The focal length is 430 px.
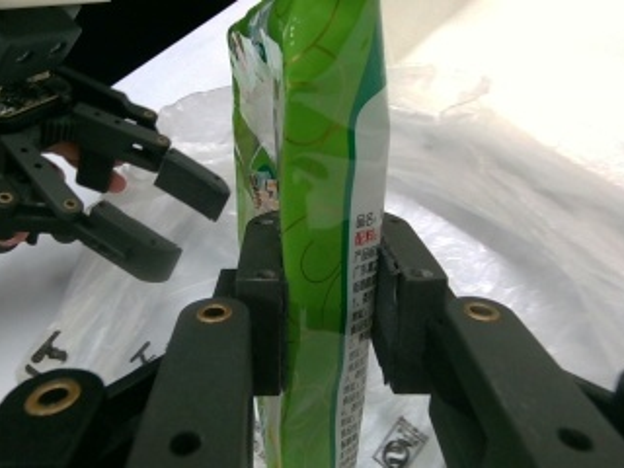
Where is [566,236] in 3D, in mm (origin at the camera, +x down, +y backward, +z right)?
(1, -216, 128)

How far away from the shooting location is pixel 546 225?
0.732ft

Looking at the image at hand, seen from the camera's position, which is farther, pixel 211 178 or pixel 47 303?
pixel 47 303

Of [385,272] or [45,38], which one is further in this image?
[45,38]

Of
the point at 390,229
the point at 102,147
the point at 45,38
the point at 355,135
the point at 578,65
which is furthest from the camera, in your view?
the point at 578,65

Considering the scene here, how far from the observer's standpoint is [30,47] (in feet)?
0.58

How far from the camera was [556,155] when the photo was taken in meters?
0.25

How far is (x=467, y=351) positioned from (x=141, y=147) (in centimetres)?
20.3

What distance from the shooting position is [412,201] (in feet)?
0.84

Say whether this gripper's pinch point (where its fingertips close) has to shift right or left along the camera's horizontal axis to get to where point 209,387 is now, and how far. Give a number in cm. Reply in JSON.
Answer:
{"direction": "left", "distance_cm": 1.9}

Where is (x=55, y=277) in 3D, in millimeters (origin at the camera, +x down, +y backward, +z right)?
(33, -311, -193)

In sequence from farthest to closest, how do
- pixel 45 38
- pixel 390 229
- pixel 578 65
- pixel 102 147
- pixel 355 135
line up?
pixel 578 65 → pixel 102 147 → pixel 45 38 → pixel 390 229 → pixel 355 135

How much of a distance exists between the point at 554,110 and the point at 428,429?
0.693 feet

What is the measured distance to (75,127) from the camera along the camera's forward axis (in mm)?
210

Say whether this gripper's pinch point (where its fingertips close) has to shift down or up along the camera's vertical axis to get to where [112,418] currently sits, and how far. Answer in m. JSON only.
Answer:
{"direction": "down", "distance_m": 0.021}

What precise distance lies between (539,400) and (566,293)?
0.17 meters

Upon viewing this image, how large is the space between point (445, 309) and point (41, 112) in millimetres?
205

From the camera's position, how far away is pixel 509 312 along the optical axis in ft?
0.24

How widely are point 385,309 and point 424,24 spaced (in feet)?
1.05

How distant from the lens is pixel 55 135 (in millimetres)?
206

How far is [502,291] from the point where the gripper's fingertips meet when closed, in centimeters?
13.2

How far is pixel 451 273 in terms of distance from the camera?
0.22 metres

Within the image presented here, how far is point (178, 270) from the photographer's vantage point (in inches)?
10.67

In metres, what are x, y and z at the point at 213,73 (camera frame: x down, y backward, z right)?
(-0.159, -0.414, -0.097)

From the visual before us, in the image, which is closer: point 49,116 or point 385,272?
point 385,272

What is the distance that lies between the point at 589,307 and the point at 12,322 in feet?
1.17

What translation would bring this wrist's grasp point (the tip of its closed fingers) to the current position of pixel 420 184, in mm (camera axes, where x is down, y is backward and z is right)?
(-37, -151, 61)
